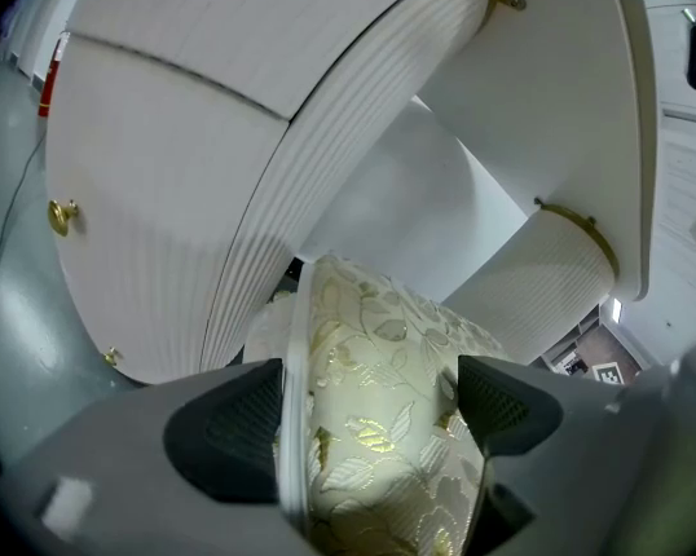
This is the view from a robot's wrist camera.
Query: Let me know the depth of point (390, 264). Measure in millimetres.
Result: 728 millimetres
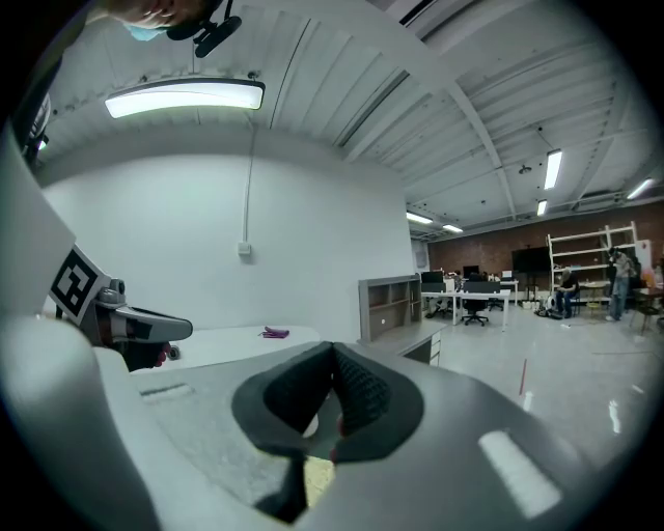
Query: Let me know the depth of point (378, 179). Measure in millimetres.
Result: 1818 millimetres
